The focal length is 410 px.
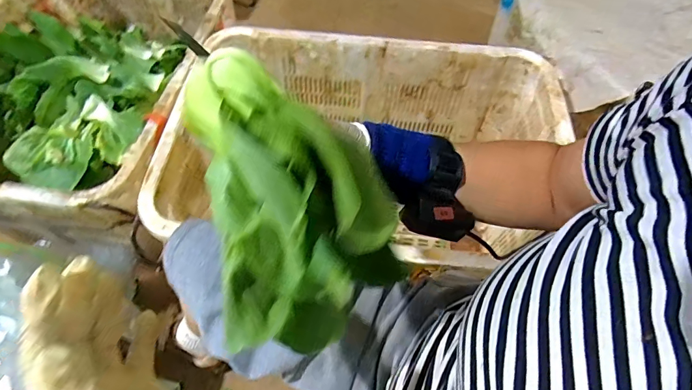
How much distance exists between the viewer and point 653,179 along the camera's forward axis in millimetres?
216

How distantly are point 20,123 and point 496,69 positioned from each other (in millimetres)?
967

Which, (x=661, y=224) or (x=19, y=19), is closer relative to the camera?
(x=661, y=224)

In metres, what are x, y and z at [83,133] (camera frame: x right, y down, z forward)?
(-0.518, -0.121, 0.811)

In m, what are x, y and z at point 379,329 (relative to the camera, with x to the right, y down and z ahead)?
(0.038, 0.152, 0.468)

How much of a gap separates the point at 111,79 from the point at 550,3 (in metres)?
0.980

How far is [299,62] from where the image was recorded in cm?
86.3

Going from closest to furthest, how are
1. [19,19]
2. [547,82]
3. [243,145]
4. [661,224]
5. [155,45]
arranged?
[661,224] < [243,145] < [547,82] < [19,19] < [155,45]

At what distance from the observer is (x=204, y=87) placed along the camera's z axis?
0.289 meters

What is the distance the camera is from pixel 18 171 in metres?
0.803

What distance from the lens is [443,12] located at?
1.576 meters

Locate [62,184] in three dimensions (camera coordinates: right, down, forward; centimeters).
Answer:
(-50.1, -1.9, 72.6)

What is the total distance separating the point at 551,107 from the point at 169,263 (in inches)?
26.83

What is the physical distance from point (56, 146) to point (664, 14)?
129.6cm

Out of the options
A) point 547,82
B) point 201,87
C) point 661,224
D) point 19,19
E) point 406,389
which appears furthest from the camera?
point 19,19

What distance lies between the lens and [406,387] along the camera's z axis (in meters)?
0.382

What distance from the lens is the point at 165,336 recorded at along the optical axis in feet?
2.562

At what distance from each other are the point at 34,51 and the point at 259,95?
783 mm

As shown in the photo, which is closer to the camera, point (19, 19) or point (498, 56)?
point (498, 56)

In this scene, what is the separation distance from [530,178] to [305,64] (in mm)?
601

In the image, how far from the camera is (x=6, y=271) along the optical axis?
0.570 meters

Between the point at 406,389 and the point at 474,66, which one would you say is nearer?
the point at 406,389

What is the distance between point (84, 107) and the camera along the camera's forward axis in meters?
0.835
